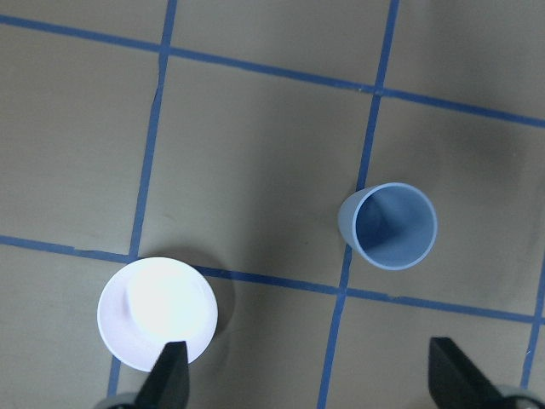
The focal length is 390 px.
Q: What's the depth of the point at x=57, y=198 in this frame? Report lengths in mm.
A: 434
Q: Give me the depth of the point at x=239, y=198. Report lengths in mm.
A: 448
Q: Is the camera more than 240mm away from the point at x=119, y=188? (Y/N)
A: Y
